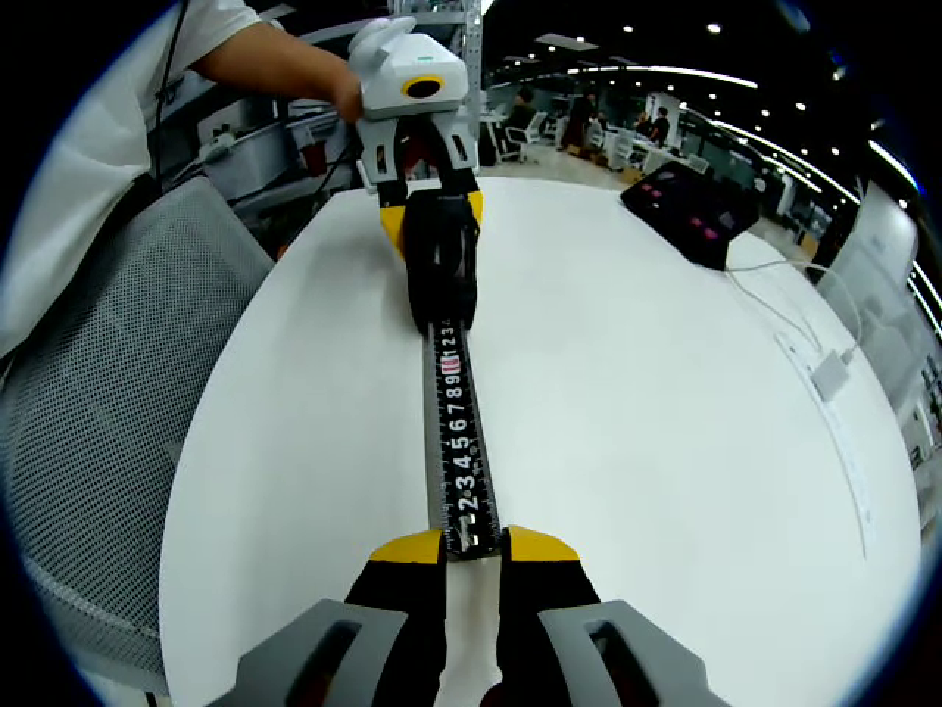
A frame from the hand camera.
Question: Is the tape measure at (x=465, y=489) small enough across to fit a 4 centimeters opening? Answer in JSON.
Answer: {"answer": true}

